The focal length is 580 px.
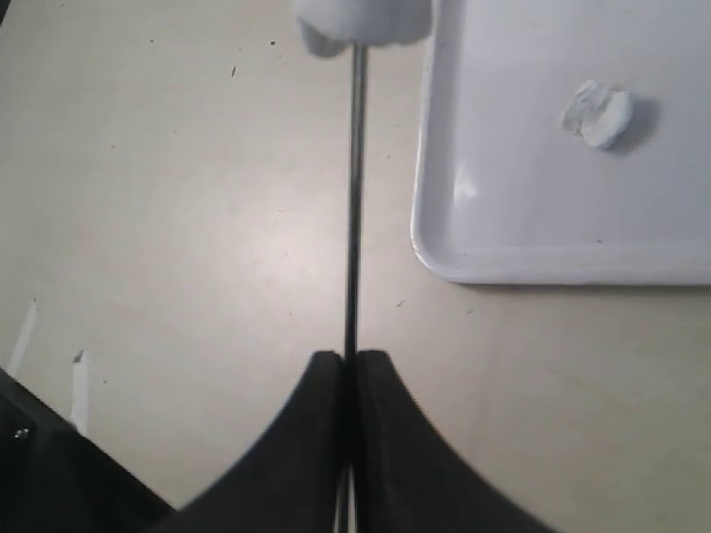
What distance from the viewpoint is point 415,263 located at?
1.013 feet

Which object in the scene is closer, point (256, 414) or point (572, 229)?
point (572, 229)

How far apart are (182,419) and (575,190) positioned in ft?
0.920

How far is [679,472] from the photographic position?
8.67 inches

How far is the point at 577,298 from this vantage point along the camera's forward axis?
25.6 cm

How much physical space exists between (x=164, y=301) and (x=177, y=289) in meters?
0.015

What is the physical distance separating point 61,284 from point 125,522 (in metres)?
0.227

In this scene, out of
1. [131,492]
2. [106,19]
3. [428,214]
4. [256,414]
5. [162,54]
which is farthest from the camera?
[106,19]

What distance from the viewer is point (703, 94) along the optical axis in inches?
9.57

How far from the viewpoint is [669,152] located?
0.806 ft

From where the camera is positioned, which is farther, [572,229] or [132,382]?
[132,382]

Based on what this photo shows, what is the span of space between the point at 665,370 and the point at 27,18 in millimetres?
834

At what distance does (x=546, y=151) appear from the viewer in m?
0.278

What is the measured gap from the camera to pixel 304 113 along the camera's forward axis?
38.8 centimetres

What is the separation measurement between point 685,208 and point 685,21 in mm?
86

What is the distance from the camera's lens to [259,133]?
410 millimetres

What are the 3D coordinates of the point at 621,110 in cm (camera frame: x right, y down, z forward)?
(11.6, -6.8, 25.3)

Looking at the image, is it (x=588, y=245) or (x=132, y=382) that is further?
(x=132, y=382)

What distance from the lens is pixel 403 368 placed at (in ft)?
0.979

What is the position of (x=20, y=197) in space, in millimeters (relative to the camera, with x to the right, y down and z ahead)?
(-356, -74, 619)

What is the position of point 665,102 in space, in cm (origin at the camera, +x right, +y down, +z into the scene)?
(13.4, -7.1, 25.1)

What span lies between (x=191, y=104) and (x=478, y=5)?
0.252 meters

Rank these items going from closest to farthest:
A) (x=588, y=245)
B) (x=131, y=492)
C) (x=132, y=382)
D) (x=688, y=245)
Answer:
(x=688, y=245)
(x=588, y=245)
(x=131, y=492)
(x=132, y=382)
